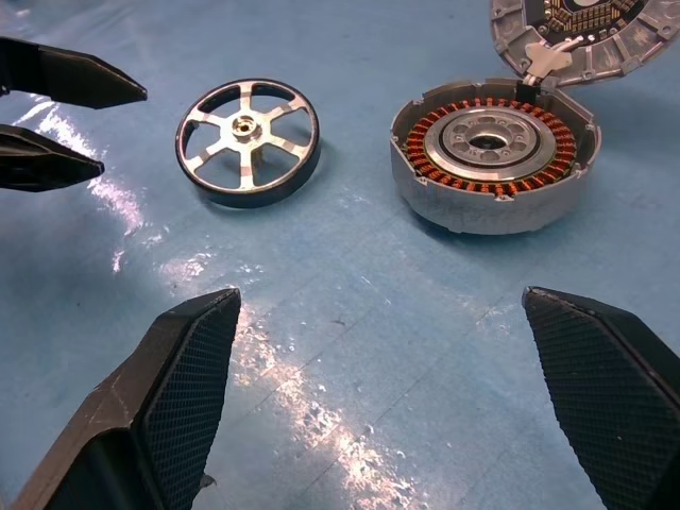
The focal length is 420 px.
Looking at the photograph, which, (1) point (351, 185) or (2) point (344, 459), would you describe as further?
(1) point (351, 185)

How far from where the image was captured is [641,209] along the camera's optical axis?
0.208 metres

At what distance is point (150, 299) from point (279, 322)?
74 millimetres

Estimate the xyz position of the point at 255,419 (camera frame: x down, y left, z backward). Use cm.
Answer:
(7.0, 3.4, -18.1)

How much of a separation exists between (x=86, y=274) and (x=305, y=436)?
0.530ft

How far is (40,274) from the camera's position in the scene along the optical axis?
0.247m

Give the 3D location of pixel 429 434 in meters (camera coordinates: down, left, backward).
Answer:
(0.072, -0.038, -0.170)

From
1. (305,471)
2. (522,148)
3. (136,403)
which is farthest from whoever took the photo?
(522,148)

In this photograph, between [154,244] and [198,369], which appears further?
[154,244]

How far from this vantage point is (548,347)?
0.093 metres

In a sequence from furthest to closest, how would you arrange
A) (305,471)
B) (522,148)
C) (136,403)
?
(522,148) → (305,471) → (136,403)

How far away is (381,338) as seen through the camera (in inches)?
7.80

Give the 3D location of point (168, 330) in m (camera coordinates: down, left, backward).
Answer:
(0.013, 0.030, -0.075)

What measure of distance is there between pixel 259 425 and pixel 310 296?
0.067 m

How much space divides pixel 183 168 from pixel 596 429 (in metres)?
0.244

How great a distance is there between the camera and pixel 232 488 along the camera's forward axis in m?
0.165

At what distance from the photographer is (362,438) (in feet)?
0.565

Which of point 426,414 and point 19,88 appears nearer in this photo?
point 426,414

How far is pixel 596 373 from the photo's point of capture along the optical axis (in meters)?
0.075

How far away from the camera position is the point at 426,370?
185mm

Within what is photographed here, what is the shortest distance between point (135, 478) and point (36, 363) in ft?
0.651

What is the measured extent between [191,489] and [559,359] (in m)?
0.077

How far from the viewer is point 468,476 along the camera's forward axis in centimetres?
15.8
